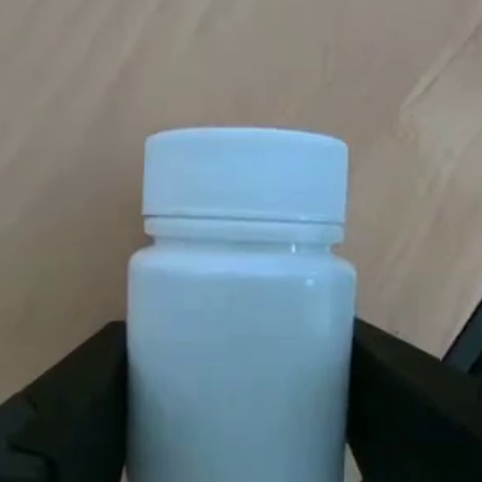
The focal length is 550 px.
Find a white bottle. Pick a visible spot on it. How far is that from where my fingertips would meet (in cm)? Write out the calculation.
Where the fingertips would meet: pixel (226, 335), depth ≈ 11.0 cm
White bottle: pixel (241, 309), depth ≈ 8.0 cm
Forward = object depth - fingertip depth = 8.0 - 11.0 = -3.0 cm
Right of the fingertips ≈ -0.1 cm
Down from the fingertips ≈ -0.9 cm
Straight-line distance = √(forward² + right² + down²) = √((-3.0)² + (-0.1)² + (-0.9)²) = 3.1 cm
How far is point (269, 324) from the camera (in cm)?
8.0
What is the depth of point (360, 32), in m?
0.125
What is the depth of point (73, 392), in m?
0.074
